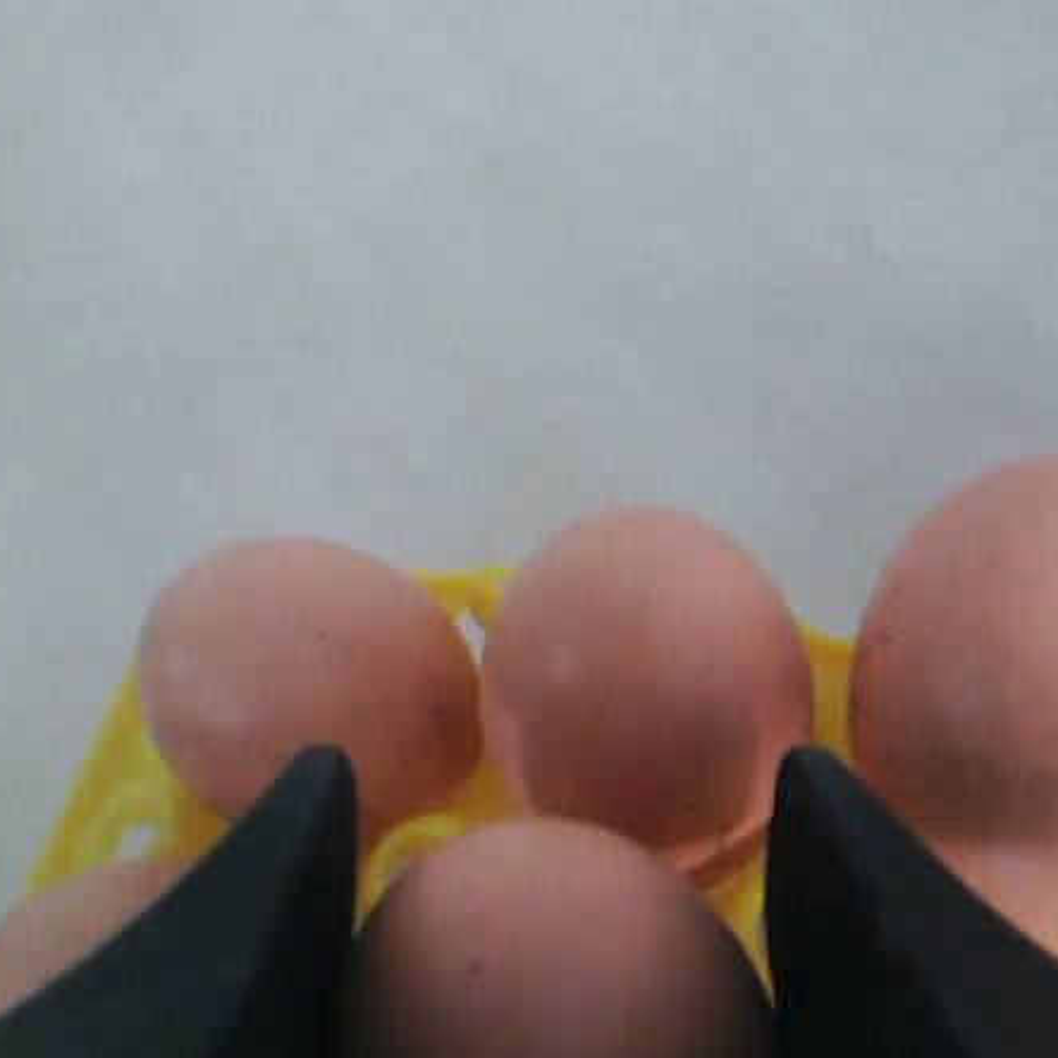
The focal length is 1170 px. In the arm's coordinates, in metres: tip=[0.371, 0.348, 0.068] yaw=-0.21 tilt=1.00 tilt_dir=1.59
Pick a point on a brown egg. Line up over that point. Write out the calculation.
Brown egg: pixel (545, 987)
Spot straight below the gripper: (571, 833)
Error right in the picture ≈ 0.004 m
Error up in the picture ≈ -0.020 m
Picture right, in the arm's axes = (cos(yaw), sin(yaw)) = (cos(-0.21), sin(-0.21)) = (0.978, -0.208)
Picture up, in the arm's axes = (-sin(yaw), cos(yaw)) = (0.208, 0.978)
Move = error right · picture right + error up · picture up = 0.004 · (0.978, -0.208) + (-0.020) · (0.208, 0.978) = (0.000, -0.020) m
Goal = tip + move = (0.371, 0.348) + (0.000, -0.020) = (0.371, 0.328) m
Length of the move = √(0.000² + (-0.020)²) = 0.02000 m
Lined up before the move (within 0.02 m)? 0.02000 ≥ 0.02, so no
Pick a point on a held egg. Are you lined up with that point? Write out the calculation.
Held egg: pixel (641, 665)
Spot straight below the gripper: (571, 833)
Error right in the picture ≈ 0.007 m
Error up in the picture ≈ 0.021 m
Picture right, in the arm's axes = (cos(yaw), sin(yaw)) = (cos(-0.21), sin(-0.21)) = (0.978, -0.208)
Picture up, in the arm's axes = (-sin(yaw), cos(yaw)) = (0.208, 0.978)
Move = error right · picture right + error up · picture up = 0.007 · (0.978, -0.208) + 0.021 · (0.208, 0.978) = (0.011, 0.019) m
Goal = tip + move = (0.371, 0.348) + (0.011, 0.019) = (0.382, 0.367) m
Length of the move = √(0.011² + 0.019²) = 0.022 m
Lined up (within 0.02 m)? 0.022 ≥ 0.02, so no
